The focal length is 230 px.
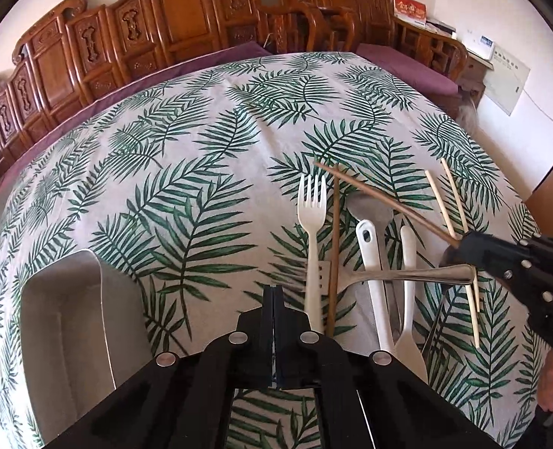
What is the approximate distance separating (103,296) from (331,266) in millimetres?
161

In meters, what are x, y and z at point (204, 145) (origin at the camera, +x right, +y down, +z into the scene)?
(-0.085, -0.094, 0.253)

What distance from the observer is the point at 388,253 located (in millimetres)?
175

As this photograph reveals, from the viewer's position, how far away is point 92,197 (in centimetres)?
22.3

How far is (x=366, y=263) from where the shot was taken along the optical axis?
16.6 cm

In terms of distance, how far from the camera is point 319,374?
0.196 feet

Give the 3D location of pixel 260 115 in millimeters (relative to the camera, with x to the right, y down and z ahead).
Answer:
(-21, -144, 280)

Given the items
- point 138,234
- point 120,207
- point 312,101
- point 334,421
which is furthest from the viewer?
point 312,101

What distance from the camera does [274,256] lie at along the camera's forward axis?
0.579ft

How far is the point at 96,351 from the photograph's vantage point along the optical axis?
129mm

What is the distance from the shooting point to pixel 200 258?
17.8cm

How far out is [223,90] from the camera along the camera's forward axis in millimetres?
335

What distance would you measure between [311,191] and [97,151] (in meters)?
0.341

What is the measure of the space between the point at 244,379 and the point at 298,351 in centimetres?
2.1

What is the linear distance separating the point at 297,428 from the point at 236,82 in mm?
468

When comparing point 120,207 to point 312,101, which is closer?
point 120,207

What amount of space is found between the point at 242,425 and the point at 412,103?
1.610 feet

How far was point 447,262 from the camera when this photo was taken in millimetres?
154

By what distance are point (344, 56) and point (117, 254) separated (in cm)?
61.2

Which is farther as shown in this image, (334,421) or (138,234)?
(138,234)

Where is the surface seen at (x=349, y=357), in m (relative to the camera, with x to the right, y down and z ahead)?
(0.026, 0.046, 0.069)

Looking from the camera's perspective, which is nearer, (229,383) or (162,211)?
(229,383)

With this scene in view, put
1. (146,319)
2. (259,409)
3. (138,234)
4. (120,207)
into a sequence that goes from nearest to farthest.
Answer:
(259,409)
(146,319)
(138,234)
(120,207)
